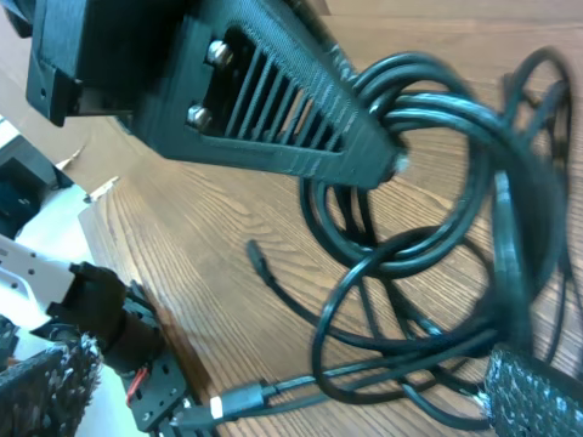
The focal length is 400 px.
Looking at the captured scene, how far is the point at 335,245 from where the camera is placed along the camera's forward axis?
0.441 feet

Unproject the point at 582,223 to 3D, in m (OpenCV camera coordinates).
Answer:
(0.287, 0.005, 0.381)

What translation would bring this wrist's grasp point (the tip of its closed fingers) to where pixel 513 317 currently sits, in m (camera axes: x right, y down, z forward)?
(0.060, -0.007, 0.013)

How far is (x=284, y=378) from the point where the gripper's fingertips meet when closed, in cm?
35.1

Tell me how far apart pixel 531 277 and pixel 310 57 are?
8.6cm

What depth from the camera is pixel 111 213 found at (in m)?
0.84

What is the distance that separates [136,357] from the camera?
1.514 feet

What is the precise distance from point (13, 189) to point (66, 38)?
352.0cm

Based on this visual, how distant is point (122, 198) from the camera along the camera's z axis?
86.3 centimetres

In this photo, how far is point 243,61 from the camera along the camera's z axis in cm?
12.4

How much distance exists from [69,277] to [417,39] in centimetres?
70.8

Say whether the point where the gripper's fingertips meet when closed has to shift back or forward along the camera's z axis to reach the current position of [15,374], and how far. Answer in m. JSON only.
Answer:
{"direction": "back", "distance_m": 0.023}

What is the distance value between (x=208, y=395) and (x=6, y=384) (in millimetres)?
416

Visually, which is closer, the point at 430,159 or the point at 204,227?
the point at 430,159

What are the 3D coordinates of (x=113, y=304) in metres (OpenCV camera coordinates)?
(-0.191, 0.092, 0.424)

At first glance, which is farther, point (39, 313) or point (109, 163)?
point (109, 163)

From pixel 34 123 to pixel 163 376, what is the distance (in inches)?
25.34

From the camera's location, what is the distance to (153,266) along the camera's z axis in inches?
25.61

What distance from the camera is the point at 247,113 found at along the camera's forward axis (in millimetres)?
126

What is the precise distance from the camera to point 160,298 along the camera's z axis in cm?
59.3

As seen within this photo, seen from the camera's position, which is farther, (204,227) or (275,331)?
(204,227)

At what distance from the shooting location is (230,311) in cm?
51.2

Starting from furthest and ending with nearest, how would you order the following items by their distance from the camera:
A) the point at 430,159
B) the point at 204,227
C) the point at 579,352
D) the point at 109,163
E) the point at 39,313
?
1. the point at 109,163
2. the point at 204,227
3. the point at 430,159
4. the point at 39,313
5. the point at 579,352

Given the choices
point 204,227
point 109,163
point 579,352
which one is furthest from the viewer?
point 109,163

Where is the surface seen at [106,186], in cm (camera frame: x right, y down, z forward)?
(-44.0, -7.7, 93.7)

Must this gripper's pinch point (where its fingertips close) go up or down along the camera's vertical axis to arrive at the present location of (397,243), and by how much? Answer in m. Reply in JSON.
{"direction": "up", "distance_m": 0.026}

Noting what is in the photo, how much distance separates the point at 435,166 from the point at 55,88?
48.1 cm
